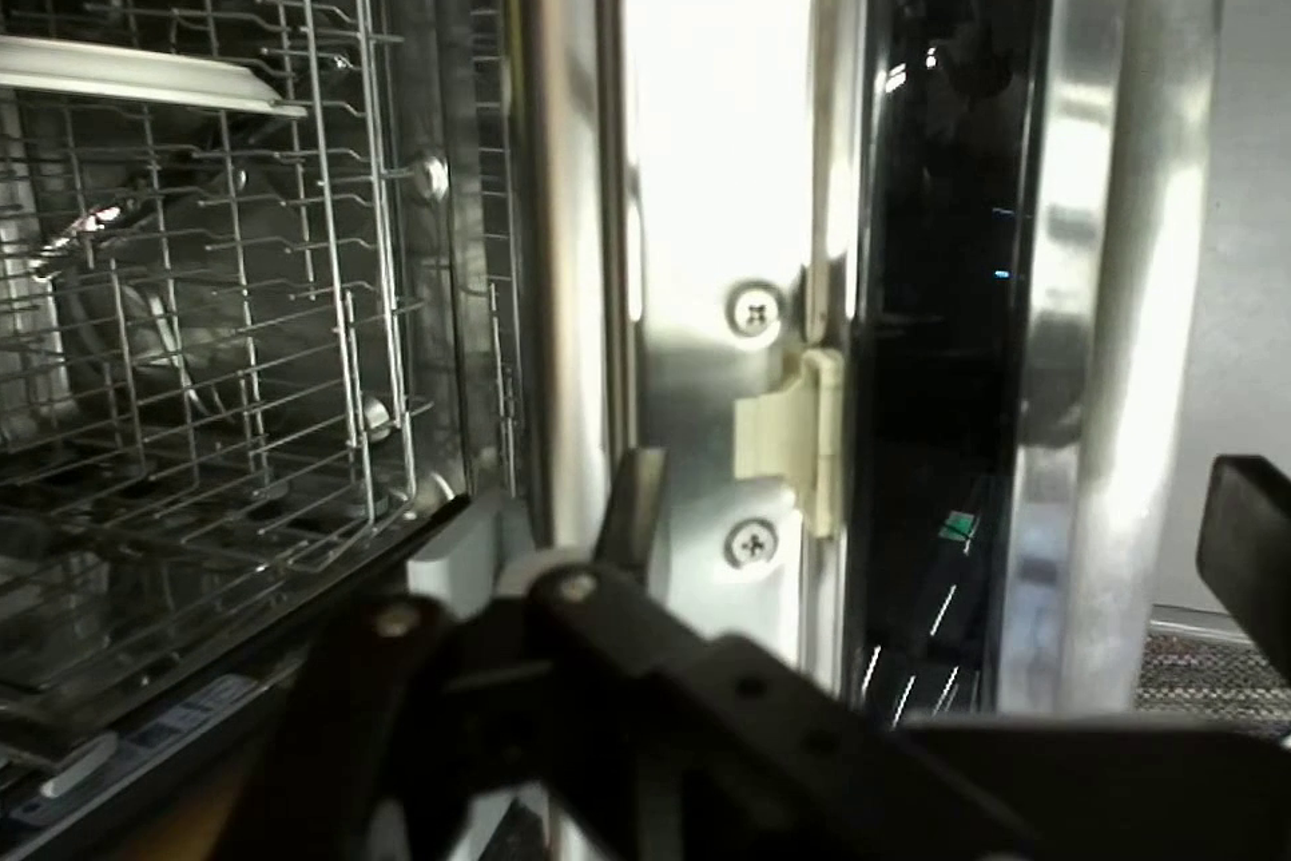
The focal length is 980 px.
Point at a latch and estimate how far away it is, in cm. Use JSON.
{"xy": [789, 421], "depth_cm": 17.6}
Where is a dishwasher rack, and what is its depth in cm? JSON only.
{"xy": [177, 455], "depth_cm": 80.2}
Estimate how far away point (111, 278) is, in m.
0.81
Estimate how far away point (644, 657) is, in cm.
9.8
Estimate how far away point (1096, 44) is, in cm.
16.1
